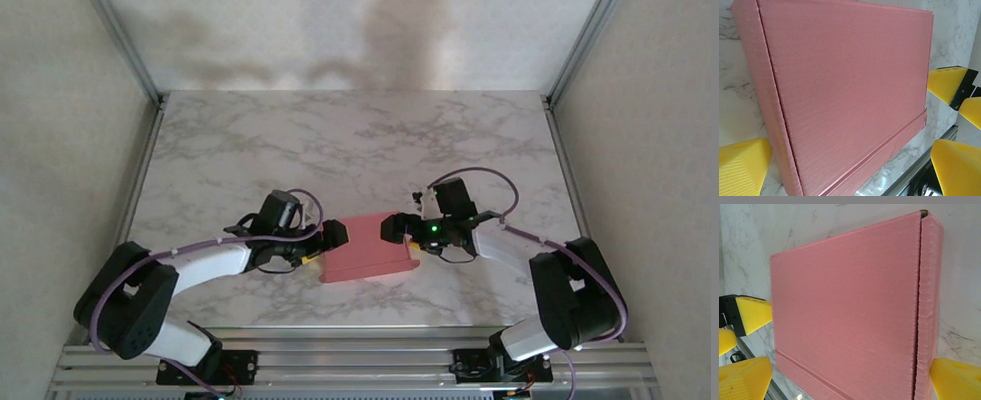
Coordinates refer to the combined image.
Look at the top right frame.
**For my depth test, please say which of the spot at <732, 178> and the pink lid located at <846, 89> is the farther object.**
pink lid located at <846, 89>

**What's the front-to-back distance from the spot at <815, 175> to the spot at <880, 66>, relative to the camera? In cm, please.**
2.5

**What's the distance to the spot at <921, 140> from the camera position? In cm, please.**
33.9

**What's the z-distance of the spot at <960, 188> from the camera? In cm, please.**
7.1

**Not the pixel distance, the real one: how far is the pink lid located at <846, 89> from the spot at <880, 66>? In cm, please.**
4.1

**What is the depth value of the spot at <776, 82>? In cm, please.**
7.7

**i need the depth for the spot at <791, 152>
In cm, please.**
9.1

